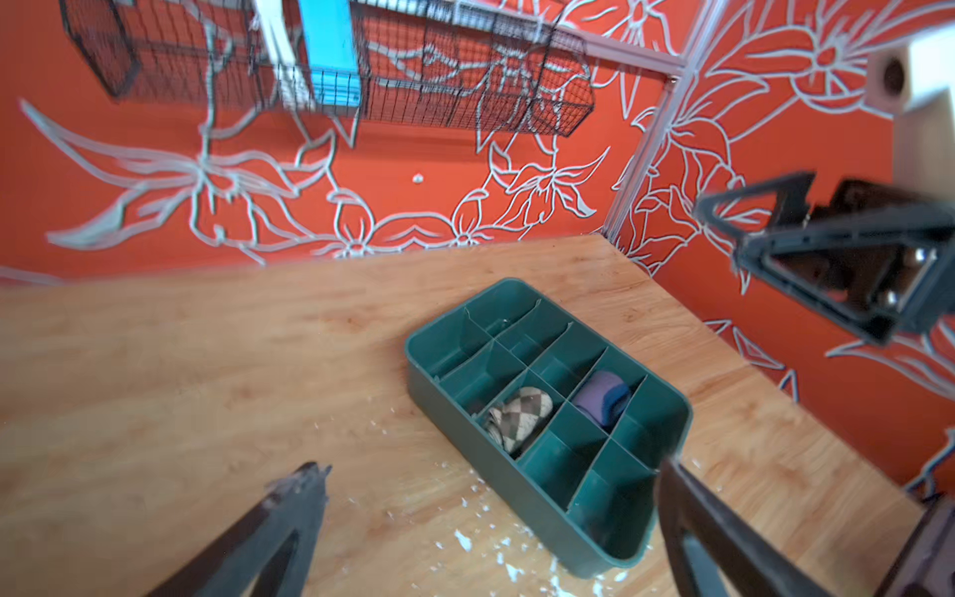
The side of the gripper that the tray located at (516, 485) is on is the right.
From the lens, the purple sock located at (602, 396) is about 43.7 centimetres away.
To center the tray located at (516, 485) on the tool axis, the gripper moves 3.4 centimetres right and 22.8 centimetres down.
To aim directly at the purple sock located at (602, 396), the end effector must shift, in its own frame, down.
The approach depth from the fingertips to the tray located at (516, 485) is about 15.5 centimetres.
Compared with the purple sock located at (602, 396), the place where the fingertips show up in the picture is lower.
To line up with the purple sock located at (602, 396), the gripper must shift right.
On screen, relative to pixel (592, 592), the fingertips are higher.
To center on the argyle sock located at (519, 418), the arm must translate right.
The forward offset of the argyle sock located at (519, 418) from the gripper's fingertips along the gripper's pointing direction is 21.6 centimetres.
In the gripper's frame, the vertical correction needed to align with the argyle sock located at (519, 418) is 20.7 centimetres down.
